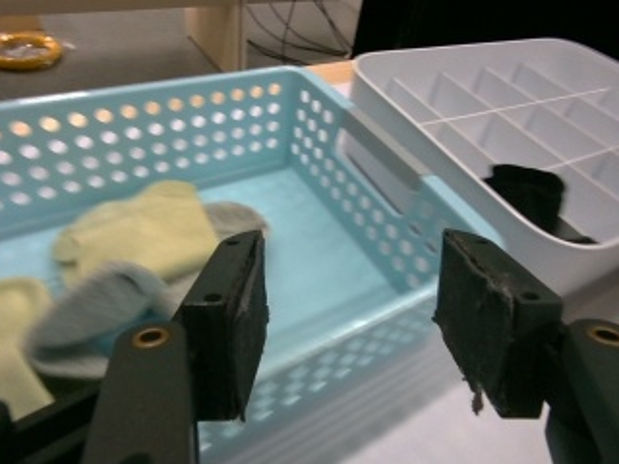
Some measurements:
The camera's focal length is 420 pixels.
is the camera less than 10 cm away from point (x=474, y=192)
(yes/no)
no
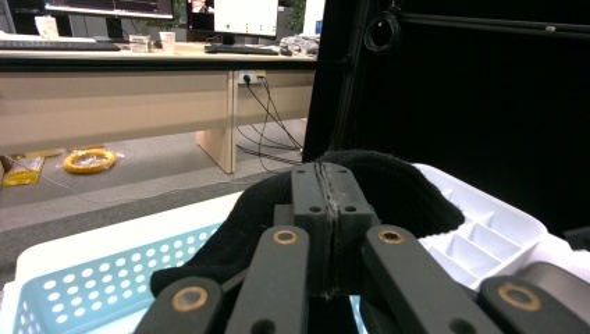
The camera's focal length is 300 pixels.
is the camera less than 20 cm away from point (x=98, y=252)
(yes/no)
no
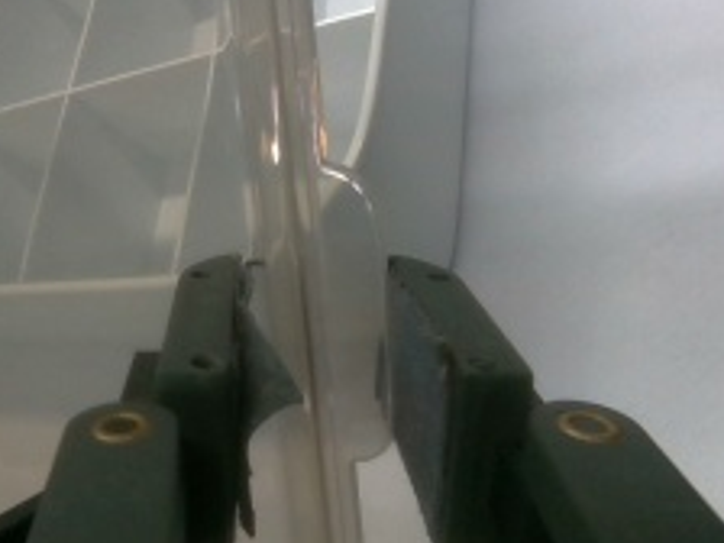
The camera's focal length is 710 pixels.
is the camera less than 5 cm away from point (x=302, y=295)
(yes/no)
no
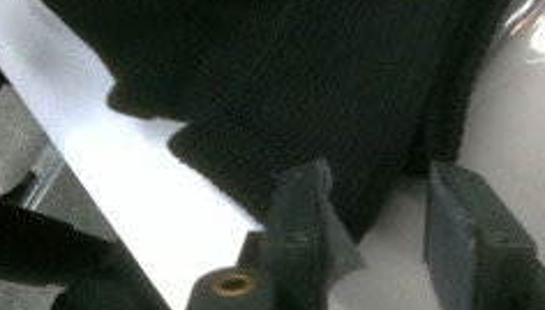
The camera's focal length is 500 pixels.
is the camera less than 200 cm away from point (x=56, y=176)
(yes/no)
yes
